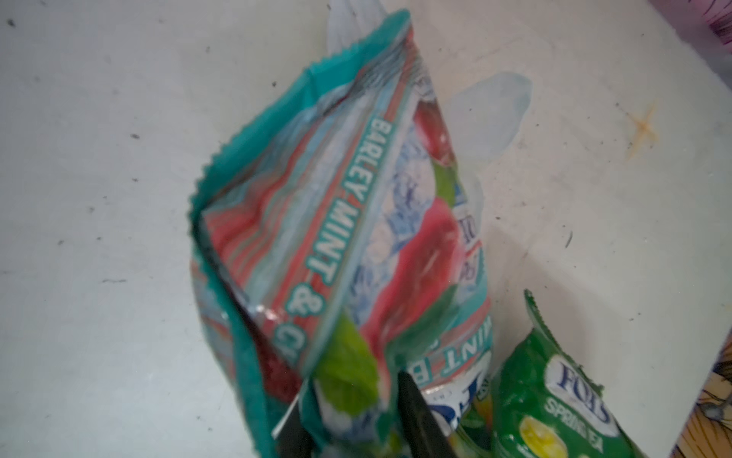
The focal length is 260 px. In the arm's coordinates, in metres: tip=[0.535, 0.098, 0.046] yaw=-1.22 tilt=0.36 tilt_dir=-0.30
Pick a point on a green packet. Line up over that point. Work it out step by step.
Green packet: pixel (540, 414)
Where the gripper would land: (341, 342)
Error right in the image ≈ 0.072 m
Error up in the image ≈ -0.013 m
Image right, in the arm's axes = (cos(yaw), sin(yaw)) = (cos(-1.22), sin(-1.22)) = (0.344, -0.939)
Image up, in the arm's axes = (-sin(yaw), cos(yaw)) = (0.939, 0.344)
Move = error right * image right + error up * image up = 0.072 * (0.344, -0.939) + (-0.013) * (0.939, 0.344) = (0.013, -0.072) m
Goal = tip + move = (0.535, 0.098) + (0.013, -0.072) = (0.548, 0.026) m
Distance to move = sqrt(0.013^2 + (-0.072)^2) = 0.073 m
Lined up before the move (within 0.02 m)? 0.073 >= 0.02, so no
